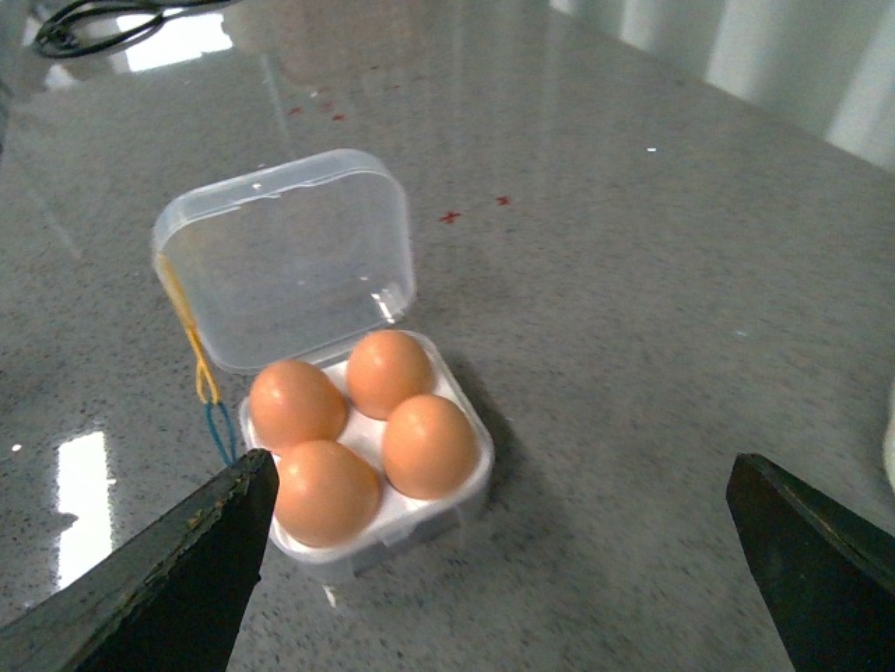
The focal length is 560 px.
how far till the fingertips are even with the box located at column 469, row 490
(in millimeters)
95 millimeters along the approach axis.
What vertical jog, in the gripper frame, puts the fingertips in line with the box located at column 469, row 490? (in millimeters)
It's 100 millimeters down.
